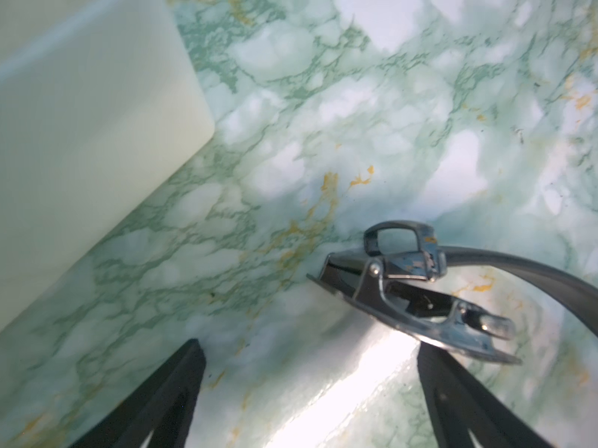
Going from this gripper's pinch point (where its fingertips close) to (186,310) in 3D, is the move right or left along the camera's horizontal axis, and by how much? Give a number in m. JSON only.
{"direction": "left", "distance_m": 0.046}

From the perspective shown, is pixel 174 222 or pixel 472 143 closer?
pixel 174 222

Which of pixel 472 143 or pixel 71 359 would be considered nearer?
pixel 71 359

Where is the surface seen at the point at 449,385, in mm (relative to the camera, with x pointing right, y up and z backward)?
(45, -45, -76)

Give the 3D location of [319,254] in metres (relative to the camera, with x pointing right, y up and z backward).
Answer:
(0.009, -0.012, -0.108)

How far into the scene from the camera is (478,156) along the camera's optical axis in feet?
0.404

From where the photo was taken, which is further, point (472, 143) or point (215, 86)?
point (472, 143)

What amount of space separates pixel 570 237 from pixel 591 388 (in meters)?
0.077

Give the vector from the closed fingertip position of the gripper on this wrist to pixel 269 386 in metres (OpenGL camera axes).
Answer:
(-0.014, -0.015, -0.006)

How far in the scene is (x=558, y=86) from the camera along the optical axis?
13.3 centimetres

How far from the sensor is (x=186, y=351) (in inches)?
3.49

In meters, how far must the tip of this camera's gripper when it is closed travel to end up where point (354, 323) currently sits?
0.025

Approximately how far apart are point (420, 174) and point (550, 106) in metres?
0.092

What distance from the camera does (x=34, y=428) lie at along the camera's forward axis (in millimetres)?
90

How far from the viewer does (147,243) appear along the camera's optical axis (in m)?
0.096

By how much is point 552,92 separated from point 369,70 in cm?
11.0

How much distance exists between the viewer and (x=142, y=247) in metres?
0.096

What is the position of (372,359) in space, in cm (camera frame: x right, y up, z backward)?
(3.3, -5.5, -11.2)

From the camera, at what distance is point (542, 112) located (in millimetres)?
131

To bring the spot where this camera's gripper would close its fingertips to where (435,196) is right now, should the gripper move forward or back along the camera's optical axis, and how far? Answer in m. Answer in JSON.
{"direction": "forward", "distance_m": 0.021}

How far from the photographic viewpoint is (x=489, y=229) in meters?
0.124

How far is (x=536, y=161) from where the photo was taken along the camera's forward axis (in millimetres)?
130

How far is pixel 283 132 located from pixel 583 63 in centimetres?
18.3

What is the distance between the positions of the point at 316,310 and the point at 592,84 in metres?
0.201

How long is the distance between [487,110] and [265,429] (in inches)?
6.81
